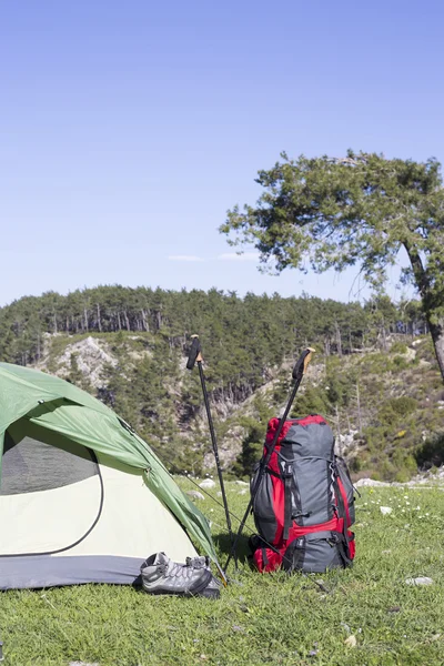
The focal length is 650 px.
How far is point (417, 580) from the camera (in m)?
5.590
